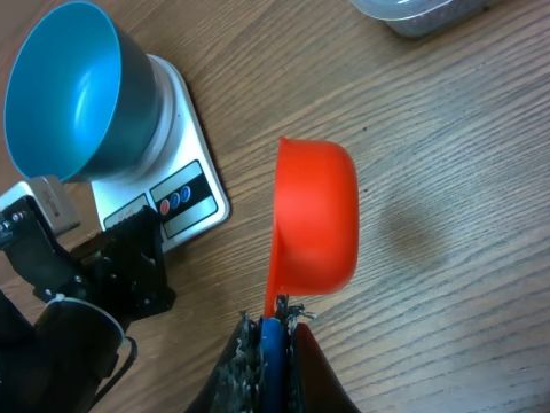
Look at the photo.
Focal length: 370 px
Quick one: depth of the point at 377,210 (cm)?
29.3
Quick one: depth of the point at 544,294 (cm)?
23.6
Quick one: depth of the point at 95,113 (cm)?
40.1
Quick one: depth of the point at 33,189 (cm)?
24.7
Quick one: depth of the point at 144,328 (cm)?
39.5
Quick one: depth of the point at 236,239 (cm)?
35.2
